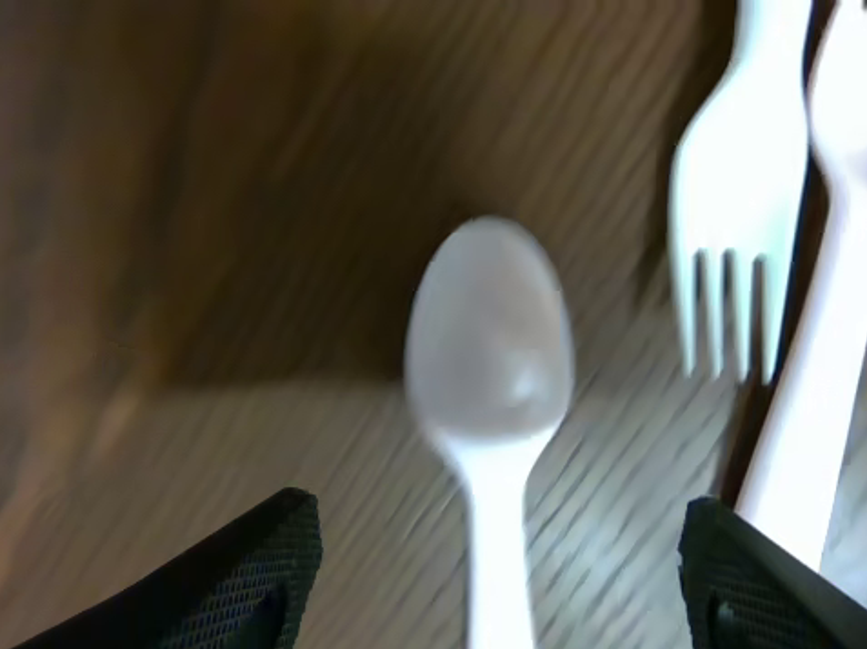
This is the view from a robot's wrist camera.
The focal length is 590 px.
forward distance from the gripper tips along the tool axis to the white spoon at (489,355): 1.6 inches
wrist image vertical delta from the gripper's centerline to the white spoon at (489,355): 0.5 inches up
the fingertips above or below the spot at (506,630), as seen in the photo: above
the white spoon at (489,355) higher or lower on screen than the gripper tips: higher
